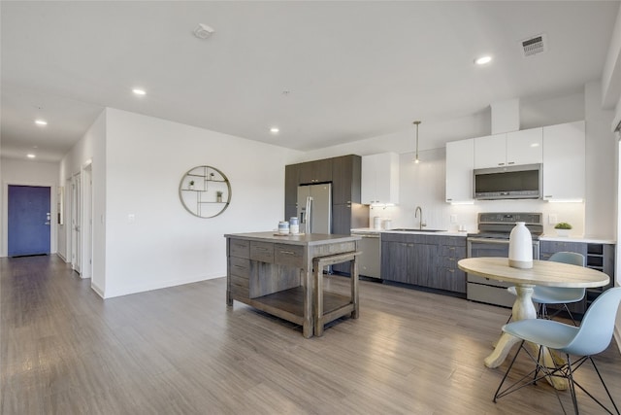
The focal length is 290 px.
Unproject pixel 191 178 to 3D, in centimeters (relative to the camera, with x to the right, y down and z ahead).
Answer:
(-203, -50, 496)

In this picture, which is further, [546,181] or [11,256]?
[11,256]

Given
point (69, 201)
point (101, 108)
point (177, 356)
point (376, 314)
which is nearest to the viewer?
point (177, 356)

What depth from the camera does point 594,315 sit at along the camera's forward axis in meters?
1.48

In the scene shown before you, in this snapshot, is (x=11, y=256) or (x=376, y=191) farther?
(x=11, y=256)

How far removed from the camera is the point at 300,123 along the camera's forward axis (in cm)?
486

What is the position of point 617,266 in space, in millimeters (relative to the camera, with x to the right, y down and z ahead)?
(3048, 588, 2879)

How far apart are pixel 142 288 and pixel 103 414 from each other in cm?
289

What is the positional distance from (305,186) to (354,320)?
344 centimetres

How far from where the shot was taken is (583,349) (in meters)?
1.52

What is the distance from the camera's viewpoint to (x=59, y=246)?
26.4 feet

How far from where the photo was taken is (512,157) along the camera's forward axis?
3793 mm

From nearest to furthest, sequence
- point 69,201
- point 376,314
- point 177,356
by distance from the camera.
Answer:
point 177,356
point 376,314
point 69,201

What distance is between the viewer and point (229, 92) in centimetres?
360

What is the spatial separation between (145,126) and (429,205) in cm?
472

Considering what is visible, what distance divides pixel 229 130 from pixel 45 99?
248cm

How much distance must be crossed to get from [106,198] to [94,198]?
781 mm

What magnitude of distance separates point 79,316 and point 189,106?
2.92 m

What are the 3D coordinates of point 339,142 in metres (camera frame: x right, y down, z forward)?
(0.60, -1.36, 6.09)

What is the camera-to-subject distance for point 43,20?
2.25m

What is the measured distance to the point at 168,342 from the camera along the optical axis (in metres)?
2.68

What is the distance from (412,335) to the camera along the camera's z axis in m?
2.81

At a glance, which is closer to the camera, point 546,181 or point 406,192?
point 546,181
